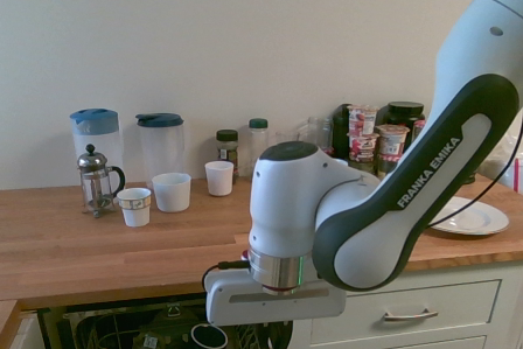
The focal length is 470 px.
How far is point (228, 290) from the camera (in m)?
0.632
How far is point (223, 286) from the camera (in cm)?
62.8
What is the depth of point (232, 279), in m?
0.627
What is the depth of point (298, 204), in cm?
55.7
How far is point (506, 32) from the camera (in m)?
0.437
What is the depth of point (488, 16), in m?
0.447
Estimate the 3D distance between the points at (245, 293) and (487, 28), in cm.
41.0
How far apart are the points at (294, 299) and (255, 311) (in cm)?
5.8
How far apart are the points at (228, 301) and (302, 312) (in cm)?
11.1
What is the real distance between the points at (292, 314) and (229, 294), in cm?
9.9
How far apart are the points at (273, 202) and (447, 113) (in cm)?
20.9
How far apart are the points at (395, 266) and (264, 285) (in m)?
0.197
